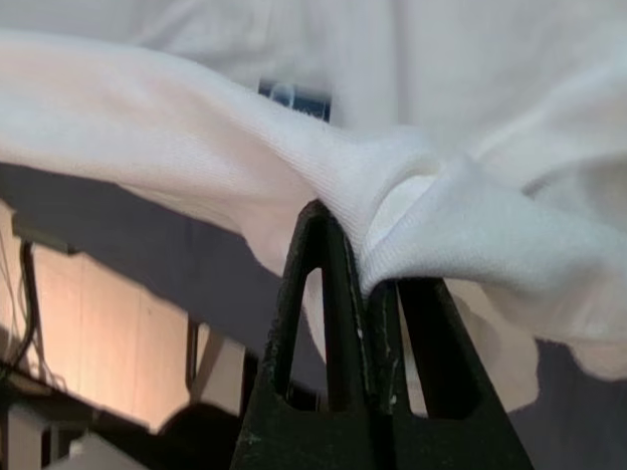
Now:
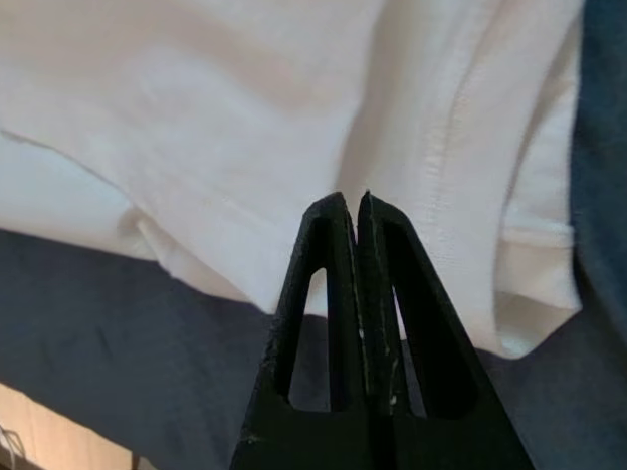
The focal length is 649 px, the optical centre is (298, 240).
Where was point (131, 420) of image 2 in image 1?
[271, 299]
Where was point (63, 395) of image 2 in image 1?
[205, 270]
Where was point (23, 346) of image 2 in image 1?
[172, 220]
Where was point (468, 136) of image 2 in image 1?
out of view
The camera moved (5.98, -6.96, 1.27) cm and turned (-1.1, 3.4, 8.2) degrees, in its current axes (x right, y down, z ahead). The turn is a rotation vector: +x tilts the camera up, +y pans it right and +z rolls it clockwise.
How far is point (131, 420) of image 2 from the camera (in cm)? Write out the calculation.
Match in image 1: (271, 299)
Lens distortion: small
Without the rotation = (271, 299) rotated by (1.1, -3.4, -8.2) degrees = (240, 293)
Disparity in y = 293 - 420 = -127 px
Pixels from centre = 293 - 240 = 53 px
Depth = (focal length × move down - pixels from centre × move ahead) / disparity = (649 × (-6.96) - 53 × 1.27) / (-127) = (-4517.04 - 67.31) / (-127) = -4584.35 / (-127) = 36.1 cm
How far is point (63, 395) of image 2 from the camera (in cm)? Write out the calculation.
Match in image 1: (205, 270)
Lens distortion: small
Without the rotation = (205, 270) rotated by (1.1, -3.4, -8.2) degrees = (170, 274)
Disparity in y = 274 - 395 = -121 px
Pixels from centre = 274 - 240 = 34 px
Depth = (focal length × move down - pixels from centre × move ahead) / disparity = (649 × (-6.96) - 34 × 1.27) / (-121) = (-4517.04 - 43.18) / (-121) = -4560.22 / (-121) = 37.7 cm
